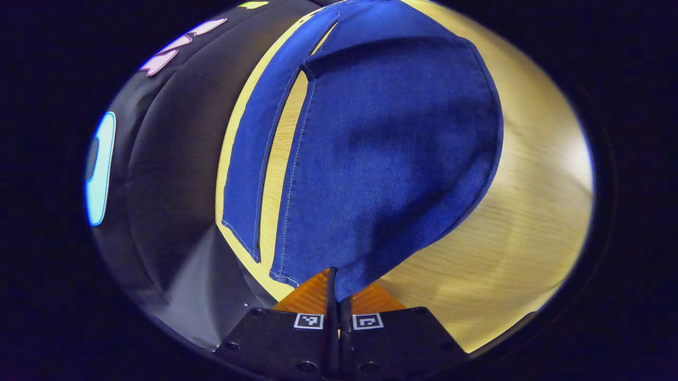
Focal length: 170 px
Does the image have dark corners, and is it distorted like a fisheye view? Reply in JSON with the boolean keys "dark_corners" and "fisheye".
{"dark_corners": true, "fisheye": true}
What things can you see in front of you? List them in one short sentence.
I can see a blue garment on a light wood-grain surface, a dark area with pink and pale blue shapes beside it, and my gripper with orange fingers.
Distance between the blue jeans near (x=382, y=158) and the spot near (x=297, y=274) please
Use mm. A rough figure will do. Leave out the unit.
172
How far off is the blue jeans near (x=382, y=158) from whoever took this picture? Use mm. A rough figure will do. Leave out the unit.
122
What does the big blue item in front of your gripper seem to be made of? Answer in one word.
Denim
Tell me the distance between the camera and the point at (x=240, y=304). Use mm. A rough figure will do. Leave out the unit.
378
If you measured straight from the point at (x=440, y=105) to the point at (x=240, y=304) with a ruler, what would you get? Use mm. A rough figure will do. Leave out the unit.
705
